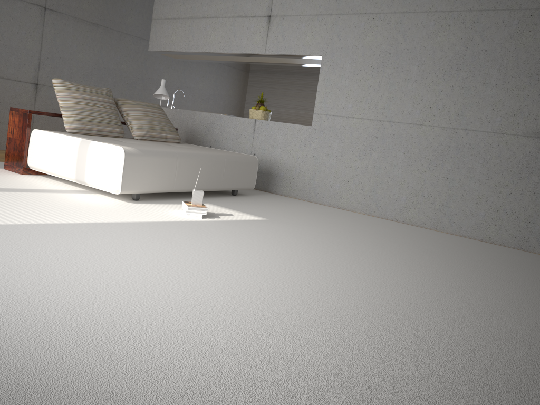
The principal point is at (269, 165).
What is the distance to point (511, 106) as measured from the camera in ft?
16.3

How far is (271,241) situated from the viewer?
3639 mm

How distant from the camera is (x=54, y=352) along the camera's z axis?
158cm

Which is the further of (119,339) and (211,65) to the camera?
(211,65)

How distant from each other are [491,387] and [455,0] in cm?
464

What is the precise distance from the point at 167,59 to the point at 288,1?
3954 mm

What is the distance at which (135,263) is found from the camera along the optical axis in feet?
8.62

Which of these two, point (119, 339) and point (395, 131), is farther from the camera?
point (395, 131)

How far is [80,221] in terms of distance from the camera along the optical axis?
3429 millimetres

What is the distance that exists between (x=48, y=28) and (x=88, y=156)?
4137 mm

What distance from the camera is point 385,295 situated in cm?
270

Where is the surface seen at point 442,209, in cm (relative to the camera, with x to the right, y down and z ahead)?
(197, 50, 533)

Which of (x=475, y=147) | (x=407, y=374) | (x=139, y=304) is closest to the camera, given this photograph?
(x=407, y=374)

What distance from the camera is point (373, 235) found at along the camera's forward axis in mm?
4516

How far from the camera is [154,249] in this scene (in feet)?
9.72

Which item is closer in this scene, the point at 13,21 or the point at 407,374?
the point at 407,374

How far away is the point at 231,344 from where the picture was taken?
1815 mm

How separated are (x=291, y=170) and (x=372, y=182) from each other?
3.89 feet

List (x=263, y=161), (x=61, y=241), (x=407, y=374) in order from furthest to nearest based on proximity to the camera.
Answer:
(x=263, y=161), (x=61, y=241), (x=407, y=374)

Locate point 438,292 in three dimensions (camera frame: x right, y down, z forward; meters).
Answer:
(1.05, 0.80, 2.90)

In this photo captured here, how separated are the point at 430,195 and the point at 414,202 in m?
0.20

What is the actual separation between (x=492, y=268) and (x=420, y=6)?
3.21 m

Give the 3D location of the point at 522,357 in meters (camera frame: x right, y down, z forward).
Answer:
(1.13, 0.86, 2.09)
